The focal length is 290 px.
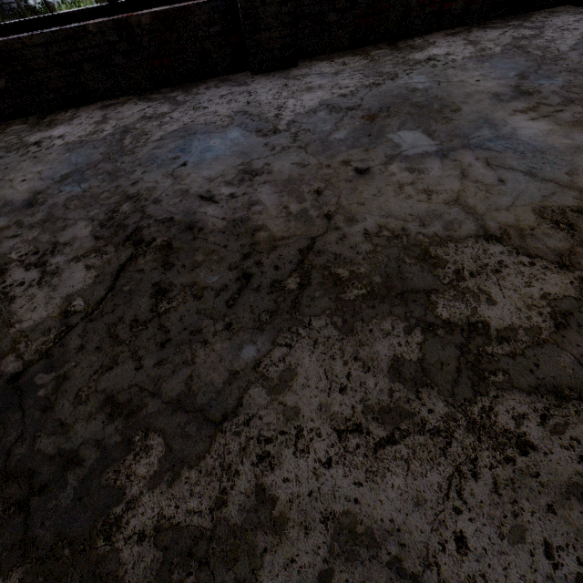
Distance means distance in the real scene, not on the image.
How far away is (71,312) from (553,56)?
16.6 ft

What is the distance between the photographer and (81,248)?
6.71 feet

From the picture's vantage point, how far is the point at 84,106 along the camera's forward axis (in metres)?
3.63

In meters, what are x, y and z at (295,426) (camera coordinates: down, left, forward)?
(0.57, -0.02, 1.23)

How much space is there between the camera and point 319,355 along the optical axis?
1.40 metres

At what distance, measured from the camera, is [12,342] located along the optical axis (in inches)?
64.3

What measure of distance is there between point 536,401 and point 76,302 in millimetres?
2395

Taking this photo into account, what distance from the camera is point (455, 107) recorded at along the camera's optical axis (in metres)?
2.67

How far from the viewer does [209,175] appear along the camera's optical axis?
7.96ft

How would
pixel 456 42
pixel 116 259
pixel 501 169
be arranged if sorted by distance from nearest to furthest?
pixel 116 259
pixel 501 169
pixel 456 42

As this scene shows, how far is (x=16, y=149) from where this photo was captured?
122 inches

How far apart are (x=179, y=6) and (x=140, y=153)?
1853mm

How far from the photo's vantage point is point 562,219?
1751 mm

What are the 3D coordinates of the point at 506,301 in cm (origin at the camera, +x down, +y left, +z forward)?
(5, -109, 147)

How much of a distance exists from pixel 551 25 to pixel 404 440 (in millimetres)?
5381

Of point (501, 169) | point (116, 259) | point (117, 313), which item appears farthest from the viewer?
point (501, 169)

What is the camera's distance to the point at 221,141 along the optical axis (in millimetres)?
2742

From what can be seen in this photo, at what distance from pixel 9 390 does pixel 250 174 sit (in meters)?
2.02

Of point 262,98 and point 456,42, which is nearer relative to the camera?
point 262,98

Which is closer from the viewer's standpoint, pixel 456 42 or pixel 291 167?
pixel 291 167

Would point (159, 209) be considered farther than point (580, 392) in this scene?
Yes

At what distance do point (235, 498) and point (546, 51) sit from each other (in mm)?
5006

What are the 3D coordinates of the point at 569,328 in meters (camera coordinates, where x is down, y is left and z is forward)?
(0.17, -1.30, 1.36)
